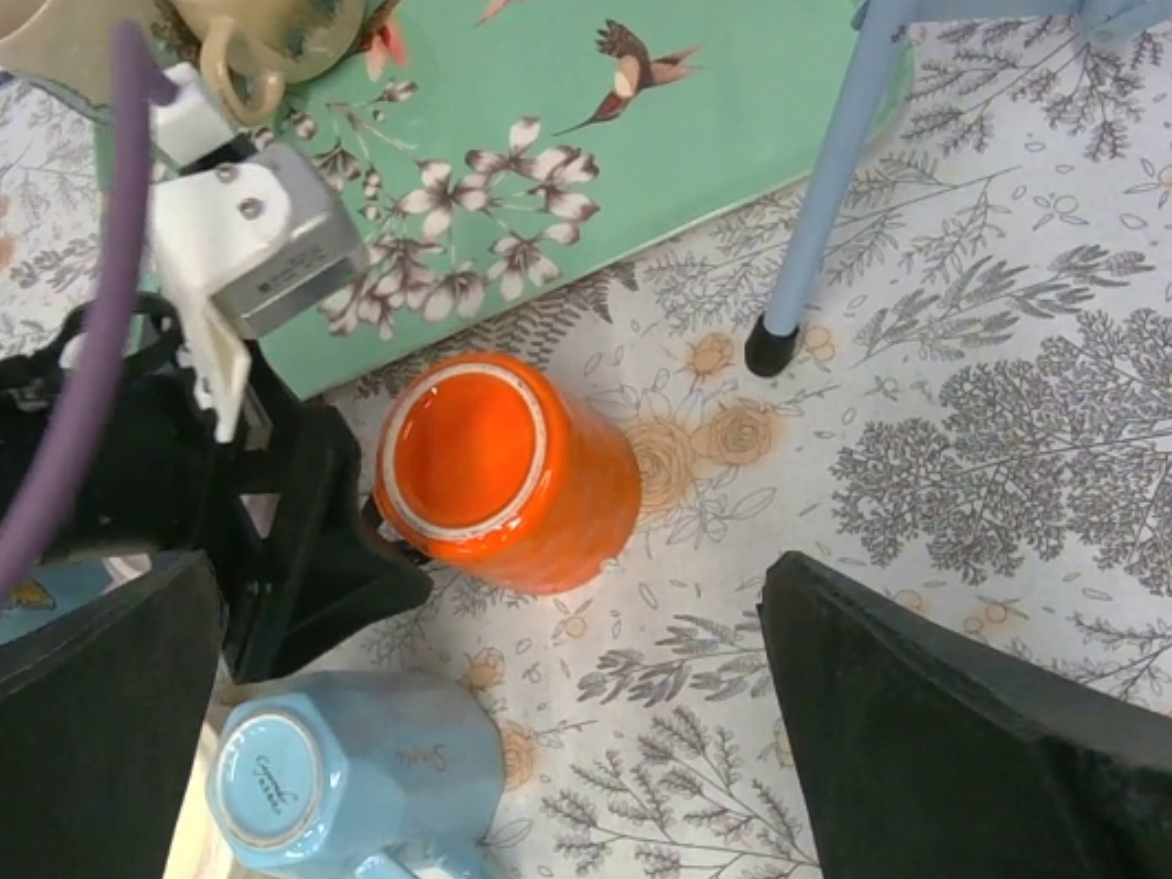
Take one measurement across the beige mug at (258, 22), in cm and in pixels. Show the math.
True span ≈ 9.4 cm
Edges: (186, 22), (362, 22)
Apparent span = 362 − 186 = 176 px
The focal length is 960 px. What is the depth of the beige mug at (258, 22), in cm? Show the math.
Distance from the camera = focal length × true span / apparent span = 960 × 9.4 / 176 = 51.3 cm
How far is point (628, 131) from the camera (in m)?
0.464
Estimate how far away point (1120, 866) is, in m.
0.064
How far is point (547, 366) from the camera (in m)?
0.455
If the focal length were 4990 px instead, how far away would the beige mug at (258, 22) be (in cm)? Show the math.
Distance from the camera = focal length × true span / apparent span = 4990 × 9.4 / 176 = 266.5 cm
